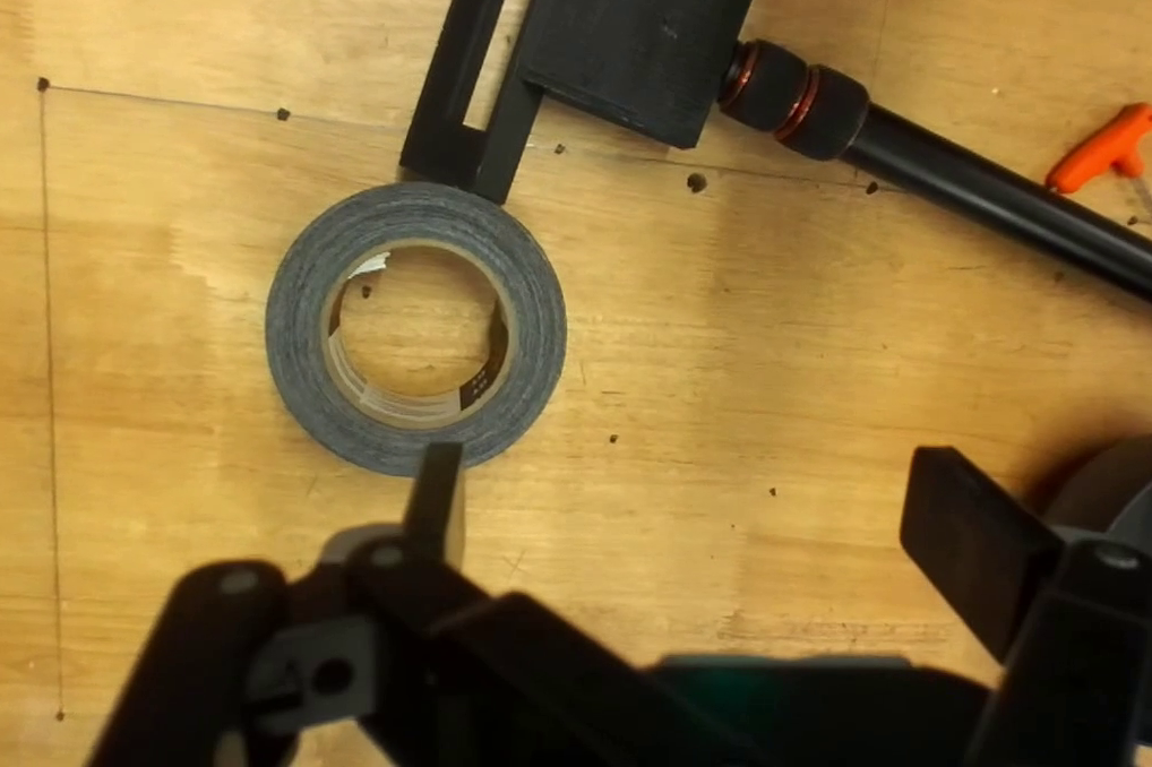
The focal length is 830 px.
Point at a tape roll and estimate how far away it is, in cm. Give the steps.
Position in the image: (371, 423)
Edges: (269, 353), (563, 301)
Apparent size = sqrt((563 - 269)**2 + (353 - 301)**2) = 299 px
Physical size ~ 12.6 cm
Distance = focal length * physical size / apparent size = 830 * 12.6 / 299 = 35.0 cm
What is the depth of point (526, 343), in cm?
35.9
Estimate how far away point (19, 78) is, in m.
0.360
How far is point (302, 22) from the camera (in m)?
0.368
